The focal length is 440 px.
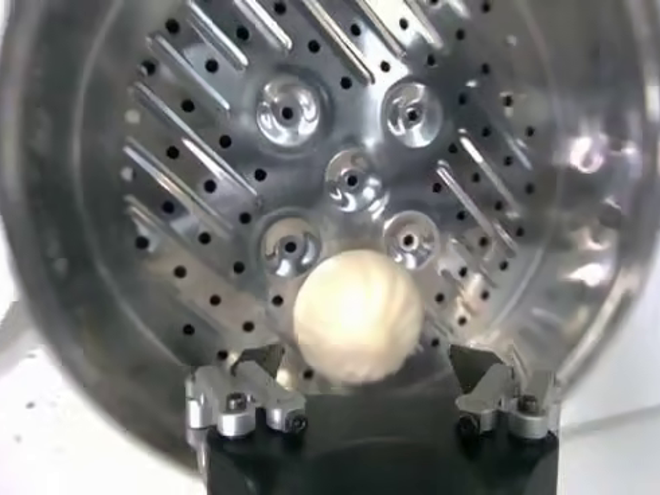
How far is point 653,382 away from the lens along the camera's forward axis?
1.881ft

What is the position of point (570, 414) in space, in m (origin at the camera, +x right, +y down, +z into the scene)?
(0.307, 0.213, 0.544)

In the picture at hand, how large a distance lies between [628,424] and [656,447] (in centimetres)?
4.0

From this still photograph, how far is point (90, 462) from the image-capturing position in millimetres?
420

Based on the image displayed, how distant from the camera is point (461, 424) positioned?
0.147m

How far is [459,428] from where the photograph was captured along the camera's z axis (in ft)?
0.479

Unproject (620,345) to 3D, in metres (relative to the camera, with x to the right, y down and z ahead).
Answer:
(0.373, 0.125, 0.546)

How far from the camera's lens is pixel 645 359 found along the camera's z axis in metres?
0.563

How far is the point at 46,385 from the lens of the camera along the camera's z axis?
15.62 inches

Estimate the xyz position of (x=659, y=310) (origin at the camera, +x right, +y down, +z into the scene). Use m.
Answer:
(0.428, 0.081, 0.550)

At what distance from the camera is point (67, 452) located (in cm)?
41.3

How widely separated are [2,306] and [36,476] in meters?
0.168

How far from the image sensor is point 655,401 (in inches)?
22.70

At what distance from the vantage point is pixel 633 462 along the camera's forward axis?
455 mm
